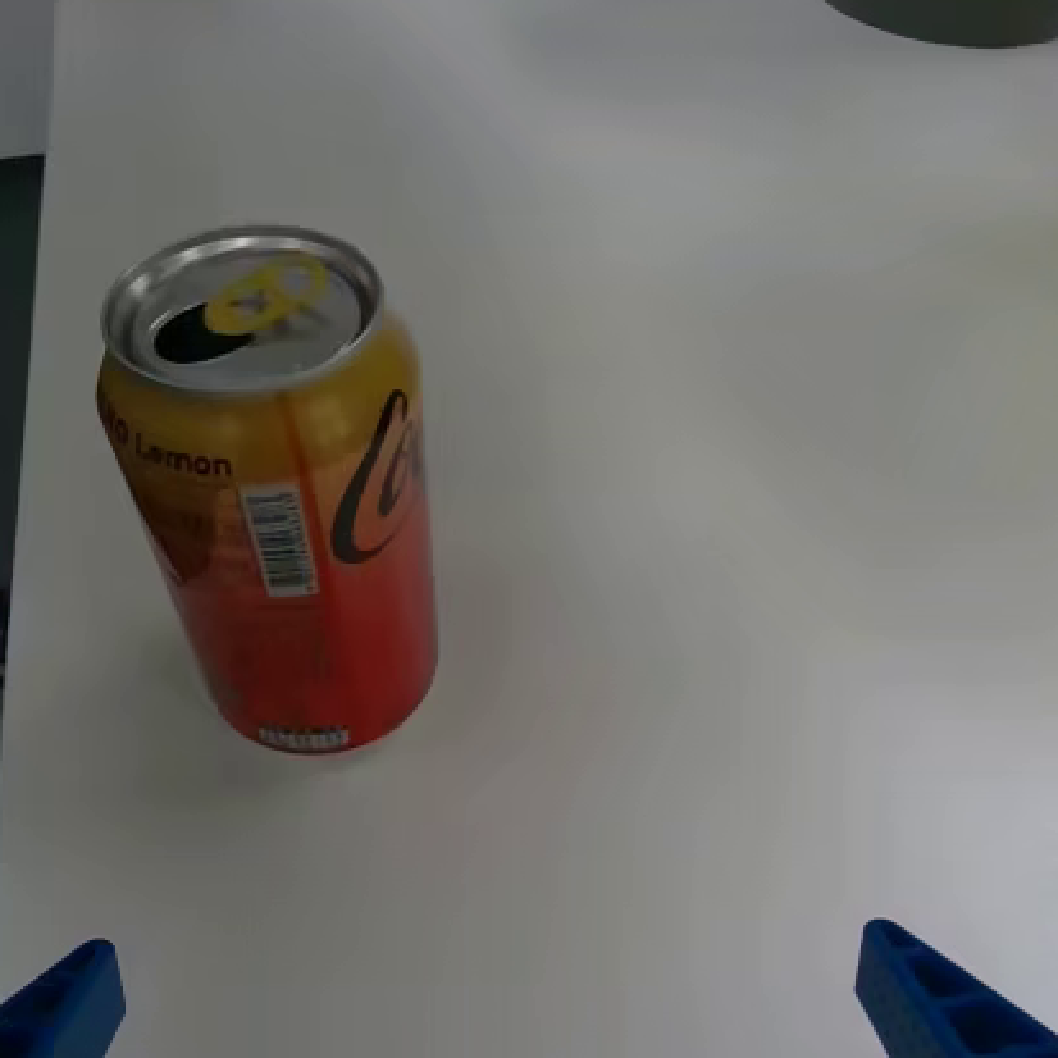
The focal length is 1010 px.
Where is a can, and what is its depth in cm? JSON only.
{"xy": [272, 434], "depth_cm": 18.3}
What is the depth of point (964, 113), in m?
0.50
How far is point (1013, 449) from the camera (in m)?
0.36
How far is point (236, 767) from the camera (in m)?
0.27
